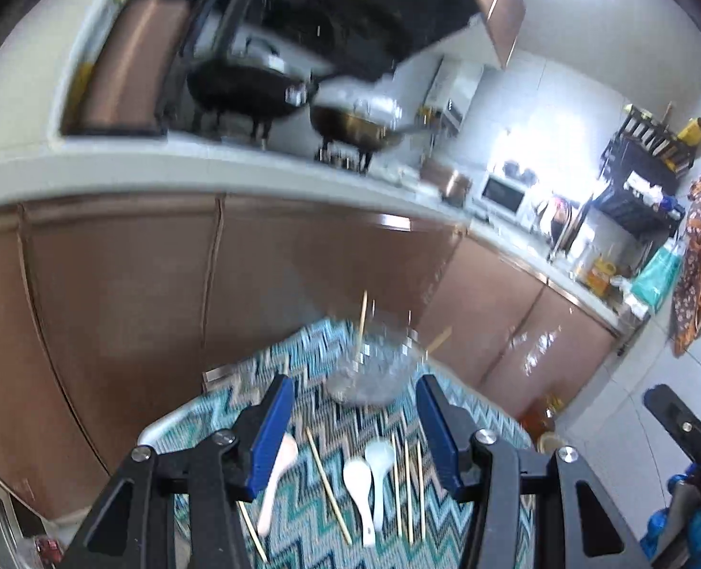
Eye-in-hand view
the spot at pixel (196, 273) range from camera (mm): 367
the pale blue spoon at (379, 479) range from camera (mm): 363
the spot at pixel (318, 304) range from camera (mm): 660
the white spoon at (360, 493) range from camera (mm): 331
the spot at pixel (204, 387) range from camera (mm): 483
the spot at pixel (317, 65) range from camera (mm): 864
